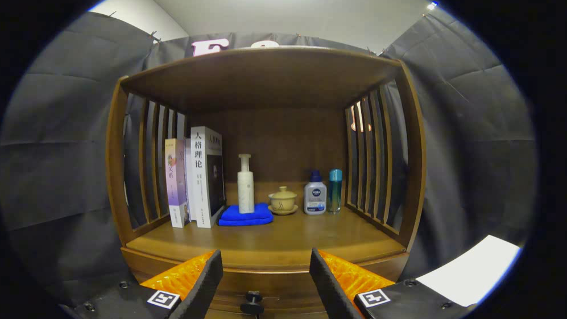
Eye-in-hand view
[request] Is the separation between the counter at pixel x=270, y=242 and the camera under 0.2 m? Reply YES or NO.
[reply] NO.
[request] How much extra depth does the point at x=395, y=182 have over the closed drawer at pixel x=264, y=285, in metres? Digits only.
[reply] 0.746
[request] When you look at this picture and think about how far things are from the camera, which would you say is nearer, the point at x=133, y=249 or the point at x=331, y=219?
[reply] point at x=133, y=249
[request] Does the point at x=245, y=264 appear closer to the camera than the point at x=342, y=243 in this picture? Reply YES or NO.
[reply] YES.
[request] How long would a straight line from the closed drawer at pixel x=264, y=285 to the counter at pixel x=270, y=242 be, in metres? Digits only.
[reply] 0.107
